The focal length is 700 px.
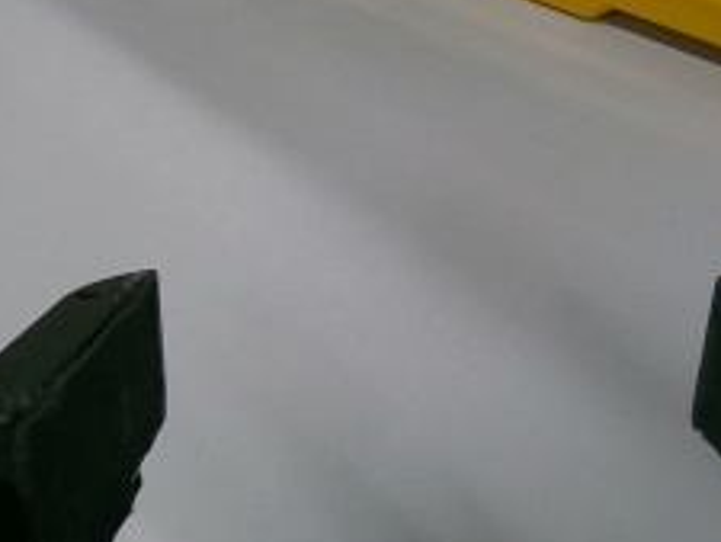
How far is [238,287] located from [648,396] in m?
0.108

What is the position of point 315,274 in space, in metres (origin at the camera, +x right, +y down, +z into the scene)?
(-0.012, 0.001, 0.192)

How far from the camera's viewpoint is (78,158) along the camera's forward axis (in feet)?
0.778

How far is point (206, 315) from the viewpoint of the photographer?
189 mm

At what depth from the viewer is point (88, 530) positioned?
0.074 m

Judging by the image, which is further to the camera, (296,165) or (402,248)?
(296,165)

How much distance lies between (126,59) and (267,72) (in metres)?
0.061

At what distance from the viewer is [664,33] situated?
0.233 meters

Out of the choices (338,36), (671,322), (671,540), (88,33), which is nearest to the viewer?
(671,540)

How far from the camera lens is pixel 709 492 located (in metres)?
0.142

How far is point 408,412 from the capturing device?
6.42 inches

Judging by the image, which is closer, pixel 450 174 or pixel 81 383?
pixel 81 383

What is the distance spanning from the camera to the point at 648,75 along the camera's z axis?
221 millimetres

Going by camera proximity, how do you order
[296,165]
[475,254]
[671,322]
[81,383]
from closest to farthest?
1. [81,383]
2. [671,322]
3. [475,254]
4. [296,165]

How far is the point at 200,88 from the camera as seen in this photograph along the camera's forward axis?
0.823ft

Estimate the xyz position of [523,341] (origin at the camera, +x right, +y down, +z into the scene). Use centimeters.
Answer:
(4.0, 1.7, 16.9)

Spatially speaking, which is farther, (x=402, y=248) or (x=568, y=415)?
(x=402, y=248)

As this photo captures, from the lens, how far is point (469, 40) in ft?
0.805

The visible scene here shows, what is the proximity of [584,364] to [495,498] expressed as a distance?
3.9 centimetres

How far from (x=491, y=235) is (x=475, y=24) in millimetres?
100

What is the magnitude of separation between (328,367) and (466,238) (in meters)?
0.052

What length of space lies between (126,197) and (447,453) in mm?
132

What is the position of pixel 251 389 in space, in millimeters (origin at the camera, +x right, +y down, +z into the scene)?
(-27, 29, 173)
